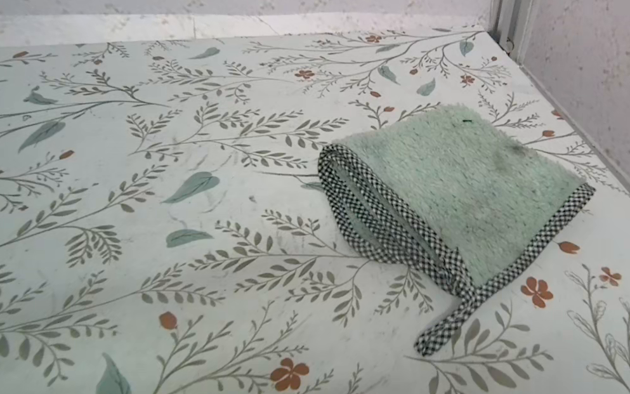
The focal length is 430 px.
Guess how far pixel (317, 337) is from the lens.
Around 206 mm.

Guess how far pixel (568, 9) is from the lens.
Around 378 mm.

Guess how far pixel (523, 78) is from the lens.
Around 355 mm.

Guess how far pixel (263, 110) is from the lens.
Around 342 mm.

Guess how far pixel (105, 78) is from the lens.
Around 387 mm.

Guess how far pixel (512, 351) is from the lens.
Around 186 mm.

